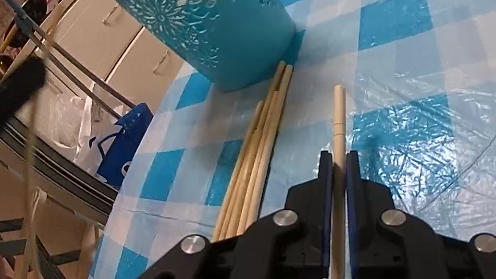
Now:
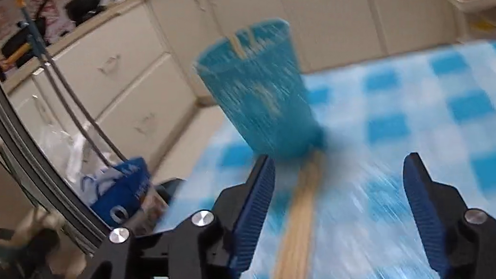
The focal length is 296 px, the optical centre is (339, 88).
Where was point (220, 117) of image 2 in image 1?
hidden
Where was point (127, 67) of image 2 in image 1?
hidden
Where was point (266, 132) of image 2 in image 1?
[203, 50]
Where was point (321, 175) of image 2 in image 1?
[286, 107]
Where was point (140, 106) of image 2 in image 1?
[154, 47]
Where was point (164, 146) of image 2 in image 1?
hidden
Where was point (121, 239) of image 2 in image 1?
on the gripper
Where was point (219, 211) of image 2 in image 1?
on the gripper
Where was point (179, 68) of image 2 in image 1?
out of view
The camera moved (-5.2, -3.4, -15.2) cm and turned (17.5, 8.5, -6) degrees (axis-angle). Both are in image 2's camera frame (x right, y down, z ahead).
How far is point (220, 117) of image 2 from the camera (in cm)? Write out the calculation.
Match in image 1: hidden, so can't triangulate
Estimated depth ≈ 148.8 cm
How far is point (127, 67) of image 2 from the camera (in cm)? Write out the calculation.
Match in image 1: hidden, so can't triangulate
Estimated depth ≈ 115.7 cm
